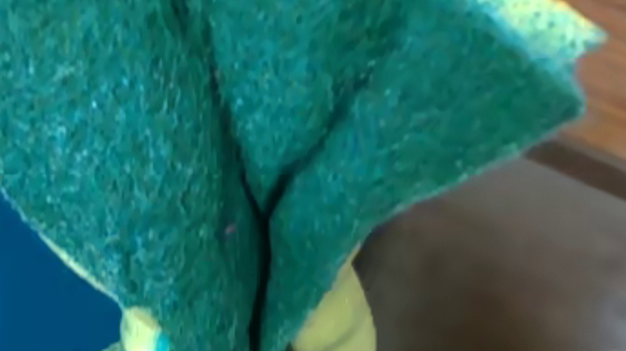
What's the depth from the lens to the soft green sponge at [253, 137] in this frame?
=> I'd estimate 3.3 in.
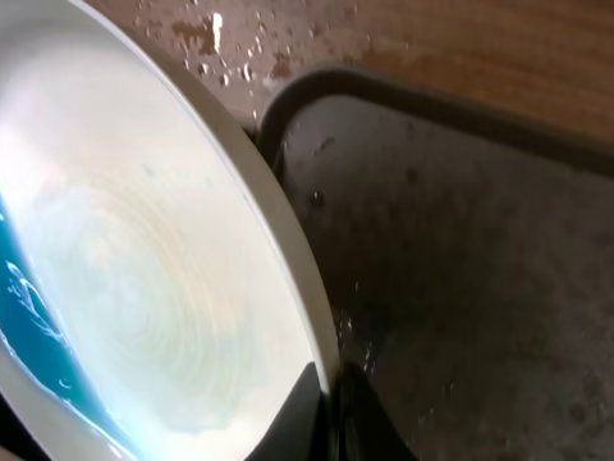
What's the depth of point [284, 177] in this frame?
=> I'd estimate 10.3 in.
